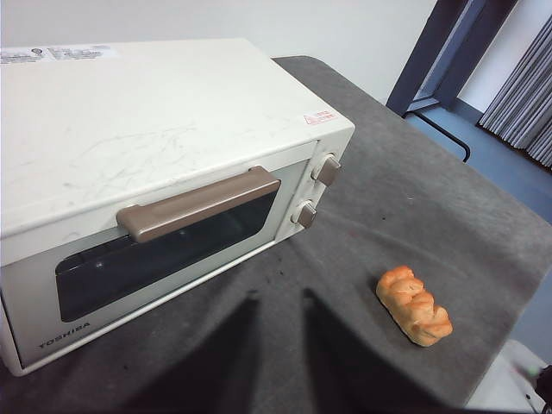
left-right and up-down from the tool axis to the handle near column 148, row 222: left 9.2 cm; down 3.1 cm
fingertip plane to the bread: 30.4 cm
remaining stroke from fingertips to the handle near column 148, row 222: 14.0 cm
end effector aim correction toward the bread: right 17.3 cm; down 23.1 cm
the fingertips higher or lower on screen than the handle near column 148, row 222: lower
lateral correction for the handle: left
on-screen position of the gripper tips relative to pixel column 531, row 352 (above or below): above
